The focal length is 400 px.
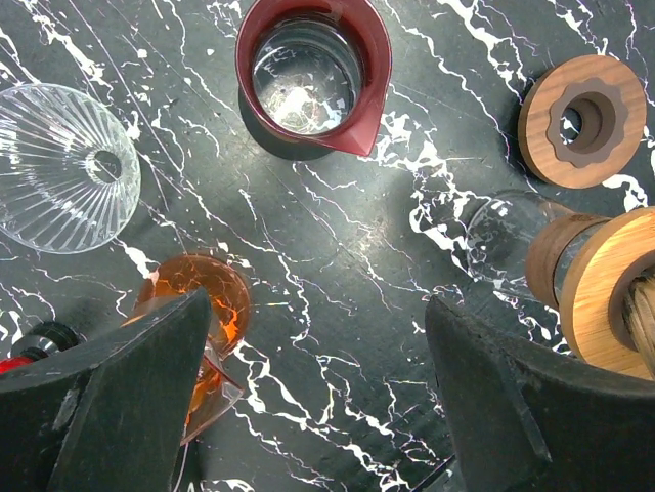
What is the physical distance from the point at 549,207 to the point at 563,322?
4.31 inches

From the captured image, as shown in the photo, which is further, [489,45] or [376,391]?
[376,391]

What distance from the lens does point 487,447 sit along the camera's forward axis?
0.09 m

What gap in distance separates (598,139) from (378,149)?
0.18 metres

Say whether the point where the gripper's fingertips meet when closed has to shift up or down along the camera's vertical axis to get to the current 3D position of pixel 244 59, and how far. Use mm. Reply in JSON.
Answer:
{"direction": "up", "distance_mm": 110}

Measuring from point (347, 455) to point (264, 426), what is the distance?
87 mm

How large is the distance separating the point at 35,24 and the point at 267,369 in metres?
0.32

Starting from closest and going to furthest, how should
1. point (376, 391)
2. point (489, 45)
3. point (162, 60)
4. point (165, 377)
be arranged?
point (165, 377), point (162, 60), point (489, 45), point (376, 391)

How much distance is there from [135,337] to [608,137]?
0.36 metres

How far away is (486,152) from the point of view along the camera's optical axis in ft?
1.09

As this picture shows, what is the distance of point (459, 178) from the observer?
1.100ft

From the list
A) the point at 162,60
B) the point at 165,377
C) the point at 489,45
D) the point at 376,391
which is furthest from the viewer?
the point at 376,391

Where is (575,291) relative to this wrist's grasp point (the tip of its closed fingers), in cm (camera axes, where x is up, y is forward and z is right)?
(-0.3, 5.7, 13.4)

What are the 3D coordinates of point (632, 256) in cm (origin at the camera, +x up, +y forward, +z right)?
(-0.4, 20.4, 16.1)

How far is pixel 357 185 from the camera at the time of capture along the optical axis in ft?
1.07

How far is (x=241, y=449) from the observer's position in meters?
0.37

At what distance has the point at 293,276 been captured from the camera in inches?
13.33

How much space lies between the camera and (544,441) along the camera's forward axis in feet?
0.23

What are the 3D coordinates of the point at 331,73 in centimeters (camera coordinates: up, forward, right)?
(13.4, 30.6, 0.8)

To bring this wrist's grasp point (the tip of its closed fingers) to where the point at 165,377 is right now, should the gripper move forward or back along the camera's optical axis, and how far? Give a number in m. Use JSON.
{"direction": "back", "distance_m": 0.042}

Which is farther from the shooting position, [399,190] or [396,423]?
[396,423]

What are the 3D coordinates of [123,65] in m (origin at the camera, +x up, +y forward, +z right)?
(0.134, 0.290, -0.143)

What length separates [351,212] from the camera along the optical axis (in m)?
0.33

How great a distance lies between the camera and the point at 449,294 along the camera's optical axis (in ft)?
1.17

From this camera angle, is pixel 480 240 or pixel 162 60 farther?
pixel 480 240

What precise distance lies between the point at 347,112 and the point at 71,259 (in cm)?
24.8

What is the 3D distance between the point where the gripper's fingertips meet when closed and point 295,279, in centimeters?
19.1
